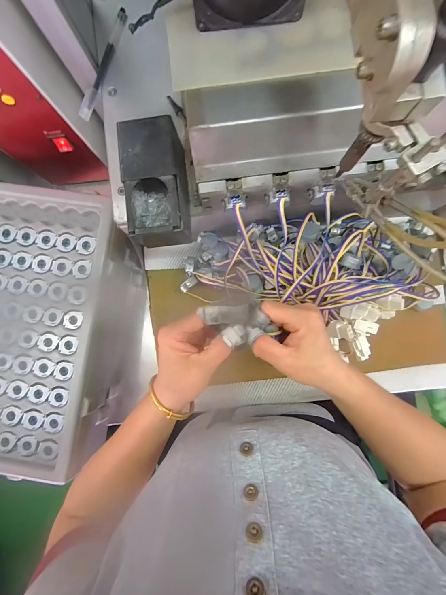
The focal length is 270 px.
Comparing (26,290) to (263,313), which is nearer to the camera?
(263,313)

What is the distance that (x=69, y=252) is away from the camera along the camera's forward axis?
0.392 metres

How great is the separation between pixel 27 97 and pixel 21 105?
0.80 inches

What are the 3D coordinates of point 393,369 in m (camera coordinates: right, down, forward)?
(0.258, 0.109, 0.413)

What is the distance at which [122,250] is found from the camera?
42.1cm

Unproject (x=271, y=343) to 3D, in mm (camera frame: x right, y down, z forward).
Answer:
(43, 40, 240)

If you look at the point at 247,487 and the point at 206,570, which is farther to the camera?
the point at 247,487

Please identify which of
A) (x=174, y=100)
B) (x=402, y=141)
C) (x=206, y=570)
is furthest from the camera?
(x=174, y=100)

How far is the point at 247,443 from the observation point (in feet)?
0.821

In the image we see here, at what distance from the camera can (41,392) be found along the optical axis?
381 mm

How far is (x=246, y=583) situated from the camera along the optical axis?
0.573 ft

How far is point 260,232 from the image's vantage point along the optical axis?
365 mm

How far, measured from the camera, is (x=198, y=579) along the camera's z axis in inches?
7.02

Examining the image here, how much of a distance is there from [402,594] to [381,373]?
29.7cm

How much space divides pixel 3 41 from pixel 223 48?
0.199 metres

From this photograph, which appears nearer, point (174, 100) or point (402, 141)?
point (402, 141)

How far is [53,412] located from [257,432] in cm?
29.5

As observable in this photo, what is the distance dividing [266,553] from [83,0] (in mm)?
580

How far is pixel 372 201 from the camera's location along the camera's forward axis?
203mm

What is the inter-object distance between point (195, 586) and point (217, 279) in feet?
1.030

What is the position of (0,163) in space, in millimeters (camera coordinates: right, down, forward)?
(-358, -215, 440)

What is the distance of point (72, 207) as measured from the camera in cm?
39.8

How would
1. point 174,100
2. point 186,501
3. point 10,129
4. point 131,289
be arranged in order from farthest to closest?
point 131,289 > point 10,129 > point 174,100 > point 186,501
